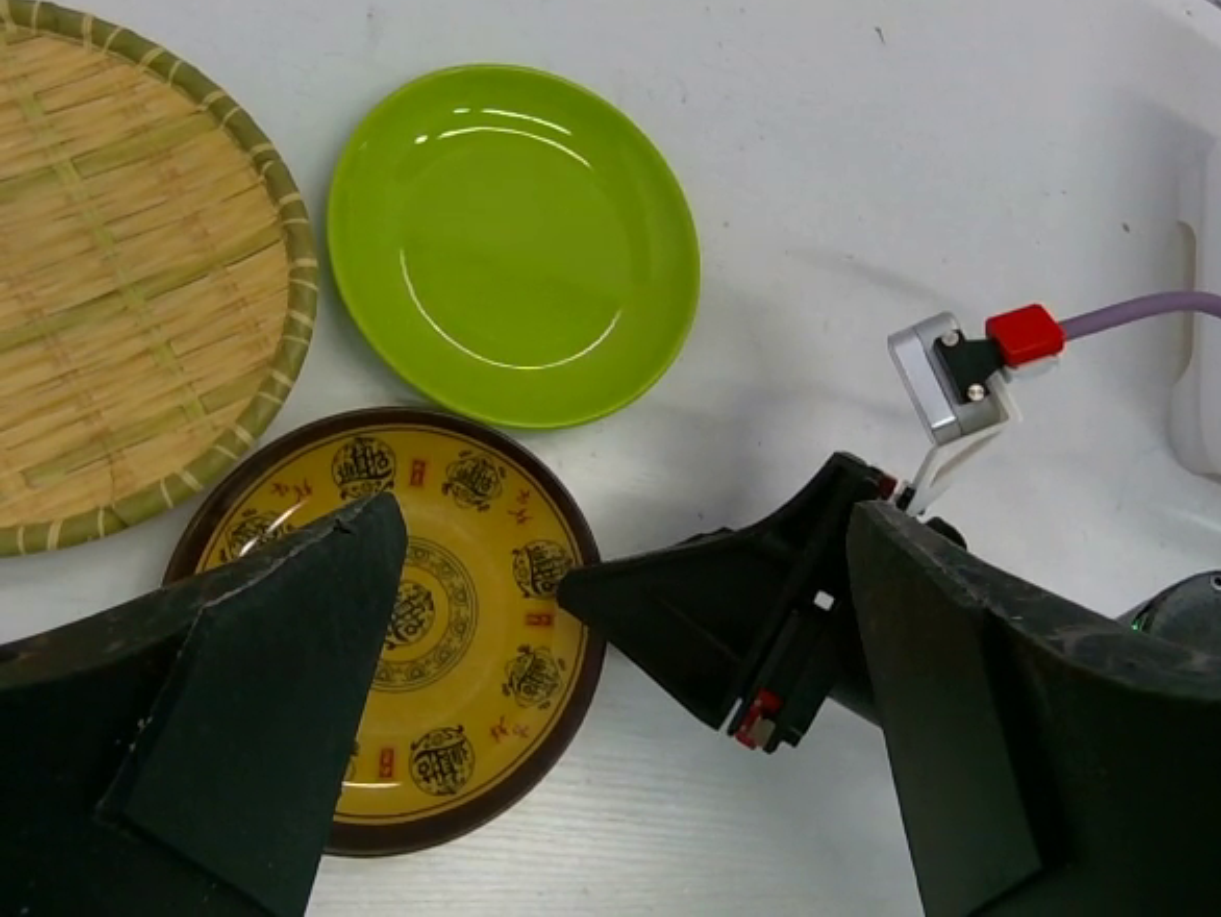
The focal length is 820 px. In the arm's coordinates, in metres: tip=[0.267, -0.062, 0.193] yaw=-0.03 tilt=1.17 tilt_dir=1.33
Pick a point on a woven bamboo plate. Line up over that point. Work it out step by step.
Woven bamboo plate: pixel (115, 271)
Where the gripper would land: (431, 567)
Offset right in the picture ≈ -0.111 m
Offset up in the picture ≈ 0.093 m
Picture right, in the arm's axes = (cos(yaw), sin(yaw)) = (cos(-0.03), sin(-0.03)) = (1.000, -0.030)
Picture up, in the arm's axes = (-sin(yaw), cos(yaw)) = (0.030, 1.000)
Move = offset right · picture right + offset up · picture up = -0.111 · (1.000, -0.030) + 0.093 · (0.030, 1.000) = (-0.108, 0.096) m
Goal = tip + move = (0.267, -0.062) + (-0.108, 0.096) = (0.159, 0.034) m
Length of the move = √((-0.108)² + 0.096²) = 0.144 m
Already lined up (within 0.02 m)? 0.144 ≥ 0.02, so no
